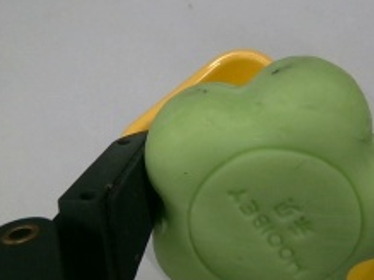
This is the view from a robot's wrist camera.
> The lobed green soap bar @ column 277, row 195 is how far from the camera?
7.0 centimeters.
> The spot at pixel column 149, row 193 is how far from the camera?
8.7 centimeters.
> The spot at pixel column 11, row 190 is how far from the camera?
21.6 centimeters.
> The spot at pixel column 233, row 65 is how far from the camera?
18.7 centimeters.
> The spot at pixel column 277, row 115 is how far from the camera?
6.6 centimeters.
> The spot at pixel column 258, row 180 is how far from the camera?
7.0 centimeters.
